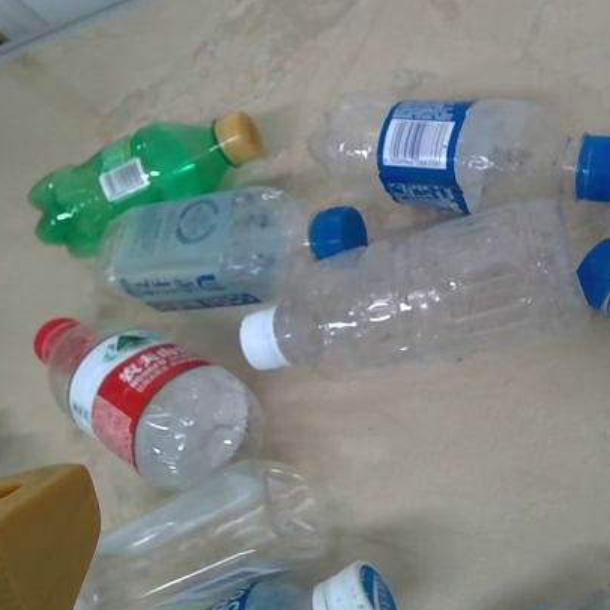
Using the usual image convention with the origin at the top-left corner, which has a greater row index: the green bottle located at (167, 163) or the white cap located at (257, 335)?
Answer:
the white cap
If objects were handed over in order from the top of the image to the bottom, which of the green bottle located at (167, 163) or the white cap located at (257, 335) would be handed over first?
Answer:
the green bottle
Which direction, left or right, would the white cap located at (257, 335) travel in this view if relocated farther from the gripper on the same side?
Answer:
left
